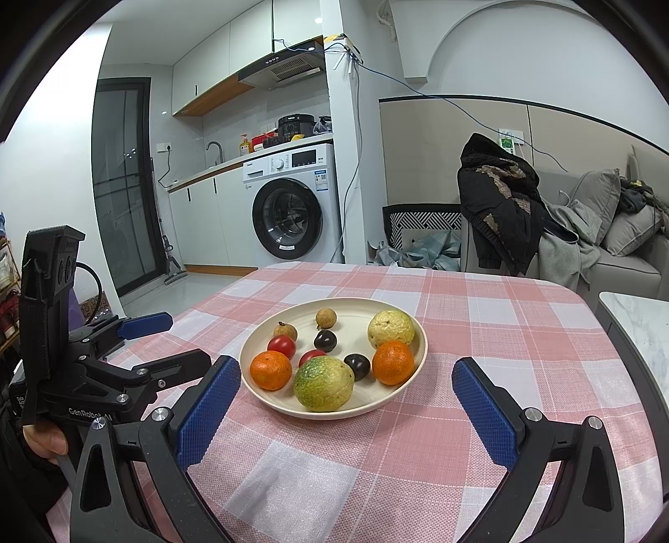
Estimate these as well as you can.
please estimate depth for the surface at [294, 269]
Maybe 22.2 inches.

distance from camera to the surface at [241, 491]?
Close to 5.2 inches.

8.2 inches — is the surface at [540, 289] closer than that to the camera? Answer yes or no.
No

